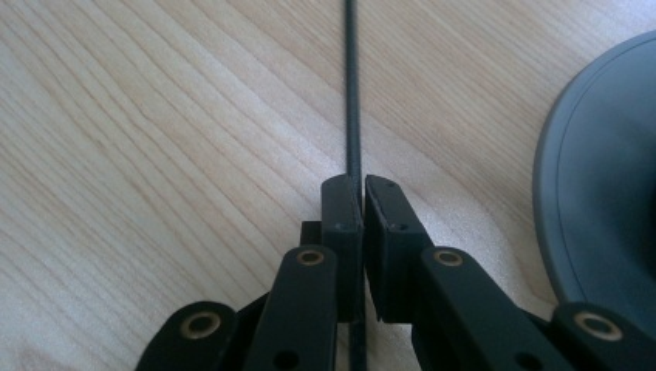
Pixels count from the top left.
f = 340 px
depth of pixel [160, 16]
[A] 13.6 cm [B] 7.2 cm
[A] 13.6 cm
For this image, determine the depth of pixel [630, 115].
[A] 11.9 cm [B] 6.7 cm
[A] 11.9 cm
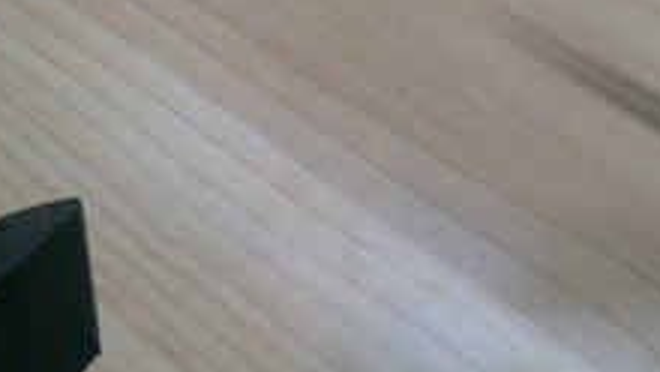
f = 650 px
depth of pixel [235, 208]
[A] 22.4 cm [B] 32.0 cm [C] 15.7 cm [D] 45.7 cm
[C] 15.7 cm
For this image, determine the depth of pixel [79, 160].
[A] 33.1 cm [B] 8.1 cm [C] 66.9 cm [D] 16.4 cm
[D] 16.4 cm
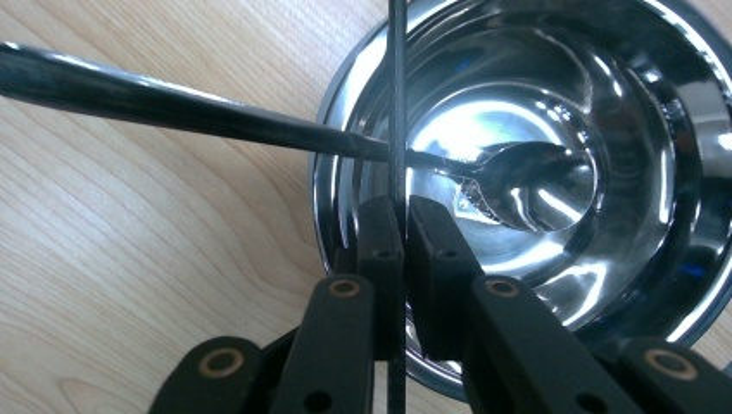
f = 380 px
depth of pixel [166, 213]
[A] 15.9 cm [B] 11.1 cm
[A] 15.9 cm
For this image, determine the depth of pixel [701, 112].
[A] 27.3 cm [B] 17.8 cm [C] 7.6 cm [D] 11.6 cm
[D] 11.6 cm
